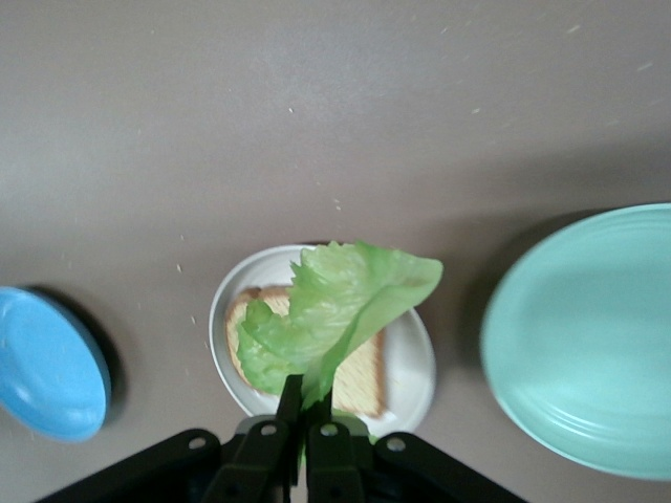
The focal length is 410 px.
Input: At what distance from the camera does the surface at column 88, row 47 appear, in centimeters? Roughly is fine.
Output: 34cm
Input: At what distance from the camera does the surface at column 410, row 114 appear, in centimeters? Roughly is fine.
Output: 28cm
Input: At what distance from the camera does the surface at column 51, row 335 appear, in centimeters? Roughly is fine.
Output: 46cm
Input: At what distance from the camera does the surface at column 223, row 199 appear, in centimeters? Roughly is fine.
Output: 35cm
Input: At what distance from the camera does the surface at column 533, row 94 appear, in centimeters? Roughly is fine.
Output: 26cm
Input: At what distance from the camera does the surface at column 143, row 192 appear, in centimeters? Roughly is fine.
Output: 37cm
